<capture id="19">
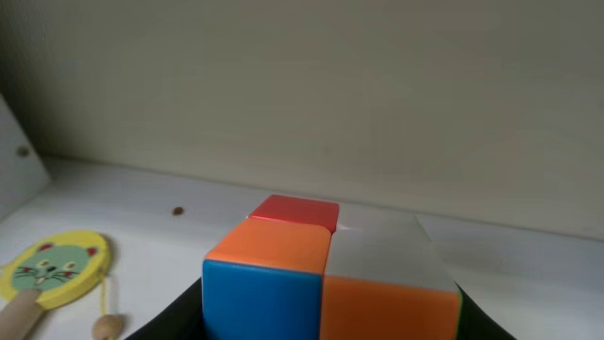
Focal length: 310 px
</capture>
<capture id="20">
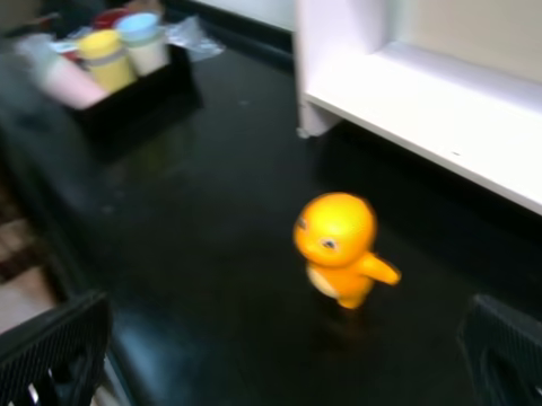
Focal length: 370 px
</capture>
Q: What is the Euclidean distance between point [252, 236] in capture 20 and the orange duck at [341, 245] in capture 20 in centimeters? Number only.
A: 19.0
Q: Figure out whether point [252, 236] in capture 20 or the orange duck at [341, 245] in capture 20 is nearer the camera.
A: orange duck at [341, 245] in capture 20
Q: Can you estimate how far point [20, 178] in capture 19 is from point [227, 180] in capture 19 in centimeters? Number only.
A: 14.7
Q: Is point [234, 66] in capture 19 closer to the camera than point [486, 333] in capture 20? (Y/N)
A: N
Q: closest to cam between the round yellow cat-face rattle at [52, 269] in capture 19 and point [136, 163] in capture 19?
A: round yellow cat-face rattle at [52, 269] in capture 19
